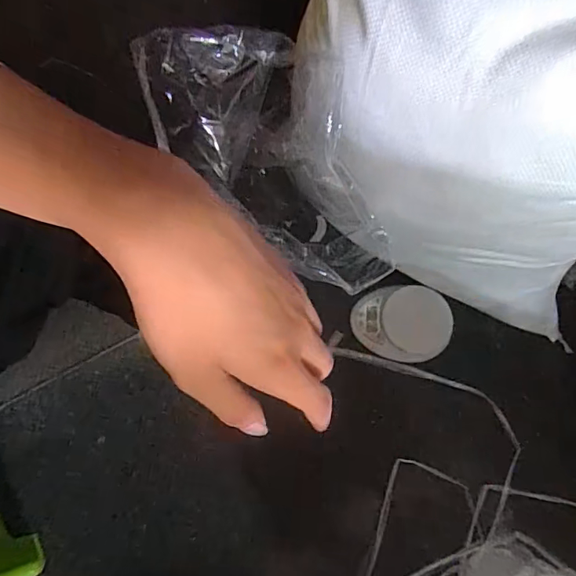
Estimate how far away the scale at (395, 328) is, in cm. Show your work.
Edge pixels: (349, 323), (453, 323)
Physical span ≈ 16.0 cm
Apparent span = 453 - 349 = 104 px
Focal length ≈ 490 px
Depth = focal length × physical span / apparent span = 490 × 16.0 / 104 = 75.4 cm
